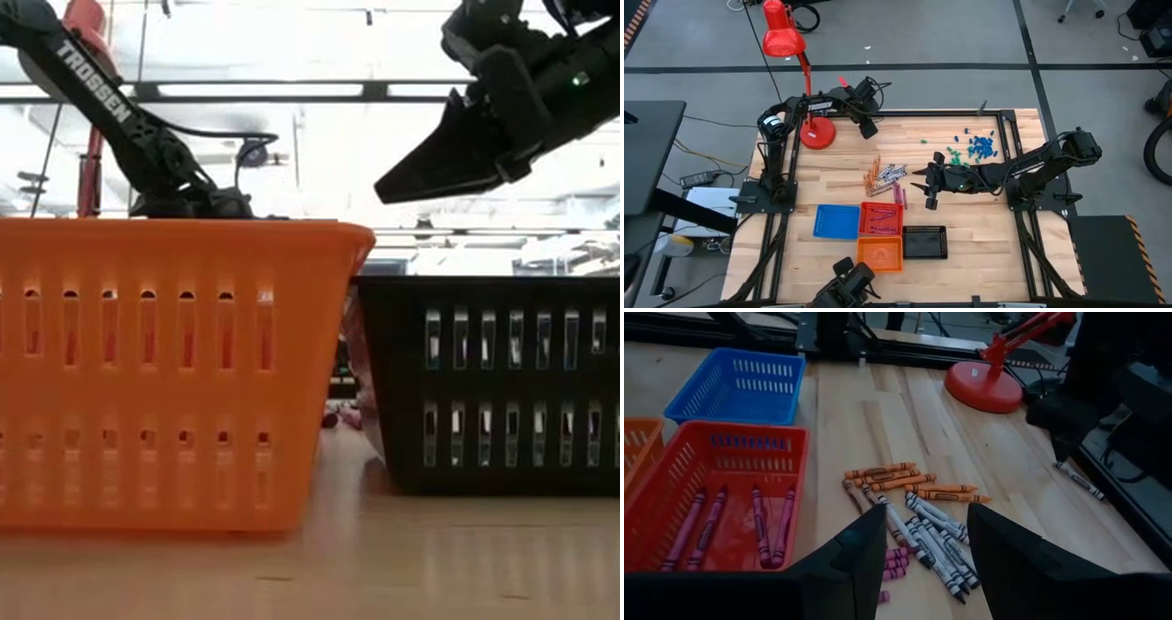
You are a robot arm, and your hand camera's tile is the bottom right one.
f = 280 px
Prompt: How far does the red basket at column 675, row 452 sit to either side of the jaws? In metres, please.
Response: 0.202 metres left

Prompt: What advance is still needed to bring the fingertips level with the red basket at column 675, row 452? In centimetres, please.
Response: around 12.6 centimetres

